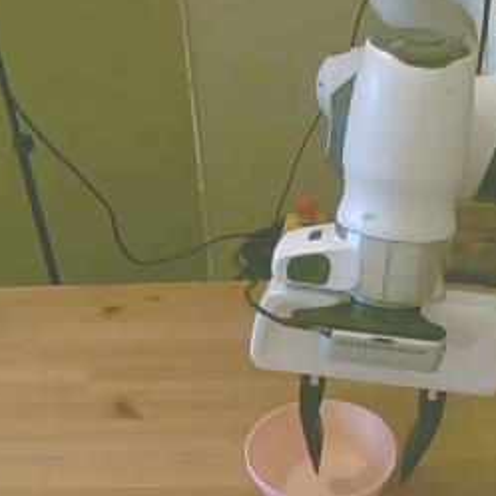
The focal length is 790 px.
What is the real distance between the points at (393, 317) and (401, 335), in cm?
2.6
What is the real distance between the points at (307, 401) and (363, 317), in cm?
8.8
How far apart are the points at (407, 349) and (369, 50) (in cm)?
21.7
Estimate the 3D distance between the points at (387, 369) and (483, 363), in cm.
7.2
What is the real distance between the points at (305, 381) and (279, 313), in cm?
6.4
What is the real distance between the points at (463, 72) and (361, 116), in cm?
7.0
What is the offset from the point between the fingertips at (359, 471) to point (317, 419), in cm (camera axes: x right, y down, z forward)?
-3.7, -4.7, -2.9
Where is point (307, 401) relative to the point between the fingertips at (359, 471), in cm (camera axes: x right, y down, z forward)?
-4.5, -6.2, -3.4
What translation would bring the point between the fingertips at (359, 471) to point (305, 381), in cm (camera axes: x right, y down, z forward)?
-4.7, -7.9, -4.2
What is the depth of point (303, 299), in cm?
58.5
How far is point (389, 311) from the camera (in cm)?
57.4
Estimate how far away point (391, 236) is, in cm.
53.8
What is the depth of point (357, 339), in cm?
60.1
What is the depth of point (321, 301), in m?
0.582
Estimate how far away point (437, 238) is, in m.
0.555
